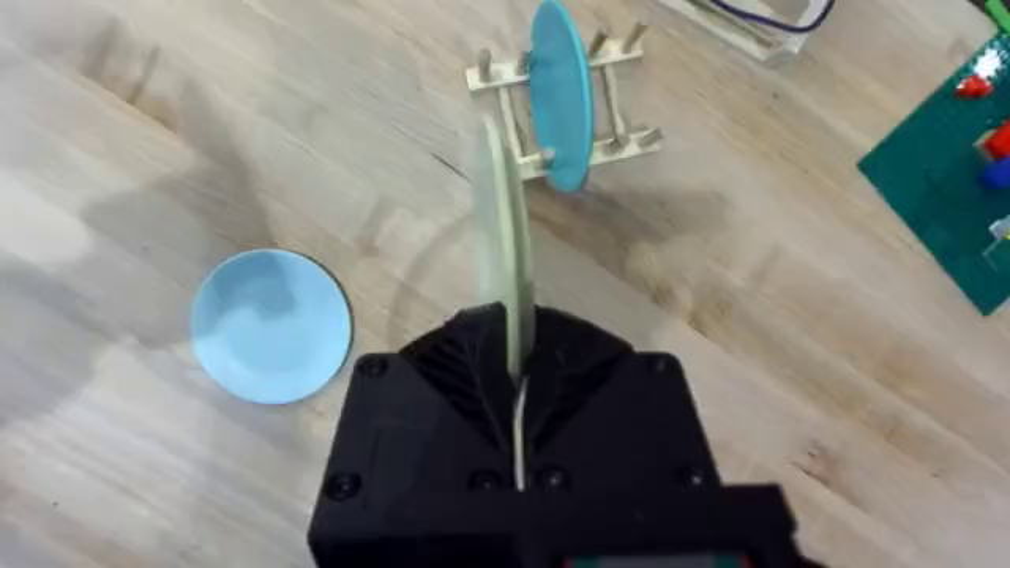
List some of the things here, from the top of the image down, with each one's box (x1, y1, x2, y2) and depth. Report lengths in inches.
blue plate: [530, 0, 593, 192], 13.6 in
green building baseplate: [858, 33, 1010, 316], 17.2 in
red toy brick: [956, 74, 993, 98], 16.7 in
light blue plate: [191, 249, 352, 404], 16.7 in

